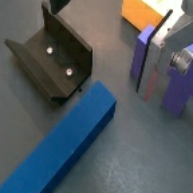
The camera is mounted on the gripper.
Question: Estimate the distance that separates the spot at (x=93, y=182) and the fixture at (x=55, y=62).
A. 25.2 centimeters
B. 16.2 centimeters
Answer: B

Question: What's the camera depth reading for the fixture at (x=55, y=62)?
A. 35.5 centimeters
B. 62.0 centimeters
C. 20.3 centimeters
D. 108.5 centimeters
Answer: A

Question: How far from the camera would you say the spot at (x=16, y=149) is?
A. 44.4 centimeters
B. 29.9 centimeters
Answer: B

Question: The spot at (x=119, y=78) is how far from the spot at (x=13, y=91)?
A. 9.5 centimeters
B. 17.6 centimeters
Answer: B

Question: From where this photo was taken, how far away is the spot at (x=13, y=91)?
A. 16.5 centimeters
B. 33.7 centimeters
Answer: B

